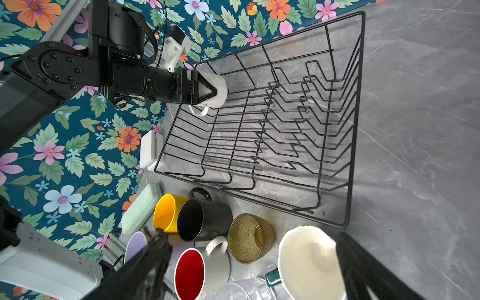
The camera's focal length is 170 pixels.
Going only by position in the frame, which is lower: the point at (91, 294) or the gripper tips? In the frame, the point at (91, 294) appears lower than the gripper tips.
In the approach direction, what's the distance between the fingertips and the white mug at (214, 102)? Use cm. Looks like 36.4 centimetres.
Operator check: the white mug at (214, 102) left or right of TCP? Left, judging by the image.
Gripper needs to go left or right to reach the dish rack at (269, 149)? That's right.
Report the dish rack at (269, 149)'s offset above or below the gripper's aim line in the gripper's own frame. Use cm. You'd move 11.0 centimetres down.
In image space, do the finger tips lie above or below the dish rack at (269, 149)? In the image, the finger tips are below the dish rack at (269, 149).
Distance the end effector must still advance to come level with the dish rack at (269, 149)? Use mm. The dish rack at (269, 149) is 307 millimetres ahead.
